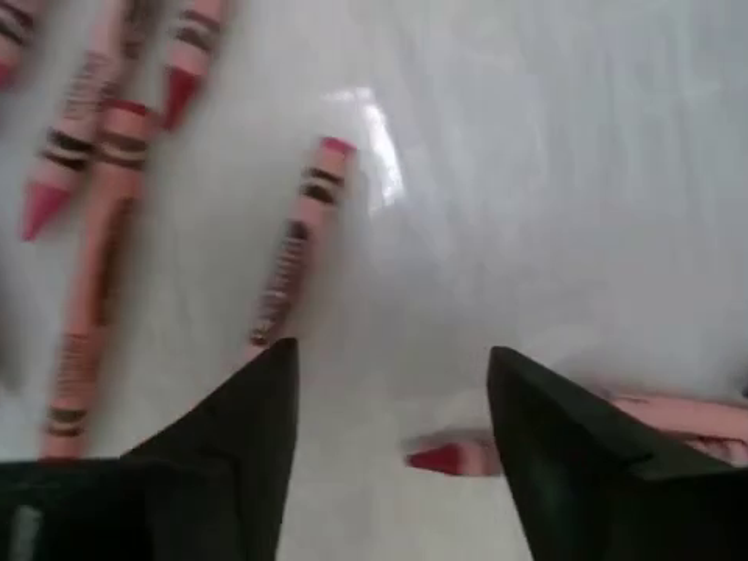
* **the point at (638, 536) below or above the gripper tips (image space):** Below.
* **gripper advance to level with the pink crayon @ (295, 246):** 1.5 centimetres.
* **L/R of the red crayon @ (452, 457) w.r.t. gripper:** Right.
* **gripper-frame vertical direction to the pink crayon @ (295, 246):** Up.
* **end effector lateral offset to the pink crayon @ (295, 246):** Left by 2.3 centimetres.
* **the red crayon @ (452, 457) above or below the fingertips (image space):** Below.
